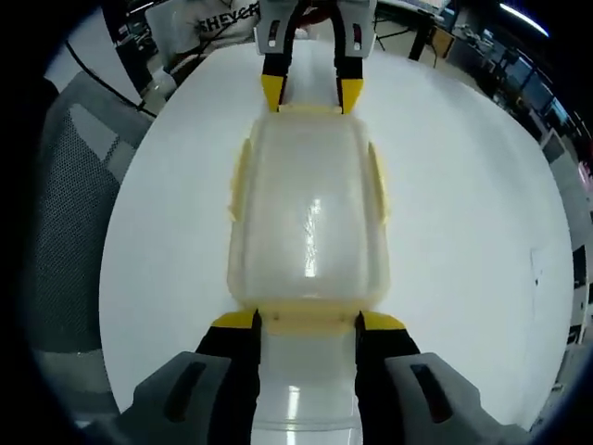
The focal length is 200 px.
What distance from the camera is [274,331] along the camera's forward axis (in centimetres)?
11.7

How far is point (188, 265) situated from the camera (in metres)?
0.13

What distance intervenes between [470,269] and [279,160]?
203 millimetres

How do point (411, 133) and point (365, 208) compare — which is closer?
point (365, 208)

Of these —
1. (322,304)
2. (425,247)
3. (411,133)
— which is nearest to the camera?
(322,304)

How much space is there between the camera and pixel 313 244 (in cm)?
13.3

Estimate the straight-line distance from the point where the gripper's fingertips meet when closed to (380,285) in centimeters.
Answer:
4.5

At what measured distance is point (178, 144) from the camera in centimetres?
17.3

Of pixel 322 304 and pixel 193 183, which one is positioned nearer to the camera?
pixel 322 304

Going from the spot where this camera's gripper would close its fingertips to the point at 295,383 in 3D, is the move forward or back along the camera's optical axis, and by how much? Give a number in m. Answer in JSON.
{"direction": "back", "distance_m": 0.021}

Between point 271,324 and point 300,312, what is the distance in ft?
0.07

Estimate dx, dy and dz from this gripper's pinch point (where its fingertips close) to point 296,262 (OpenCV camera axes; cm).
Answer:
(-1.7, -3.1, 0.1)

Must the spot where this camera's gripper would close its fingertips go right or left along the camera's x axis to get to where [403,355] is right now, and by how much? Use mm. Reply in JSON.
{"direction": "right", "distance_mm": 29}

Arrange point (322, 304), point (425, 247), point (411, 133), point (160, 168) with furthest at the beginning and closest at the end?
point (411, 133) → point (160, 168) → point (425, 247) → point (322, 304)

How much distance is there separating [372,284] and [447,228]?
95 millimetres

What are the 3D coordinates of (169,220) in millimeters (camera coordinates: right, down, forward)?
(-119, -5, 144)

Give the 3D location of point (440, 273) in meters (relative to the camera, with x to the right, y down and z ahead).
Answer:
(0.115, 0.040, 0.134)

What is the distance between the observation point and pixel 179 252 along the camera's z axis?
0.445 ft

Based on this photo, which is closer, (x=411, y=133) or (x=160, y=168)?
(x=160, y=168)

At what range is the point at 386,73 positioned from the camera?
0.24 meters

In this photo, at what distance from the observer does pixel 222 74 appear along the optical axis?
225 mm

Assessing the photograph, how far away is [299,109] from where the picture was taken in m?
0.17

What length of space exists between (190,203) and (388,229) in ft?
0.55

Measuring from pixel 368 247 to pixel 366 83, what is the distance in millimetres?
236

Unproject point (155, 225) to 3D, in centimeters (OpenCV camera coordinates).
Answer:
(-13.6, 0.0, 14.2)

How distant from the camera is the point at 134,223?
0.14m

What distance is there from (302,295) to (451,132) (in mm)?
281
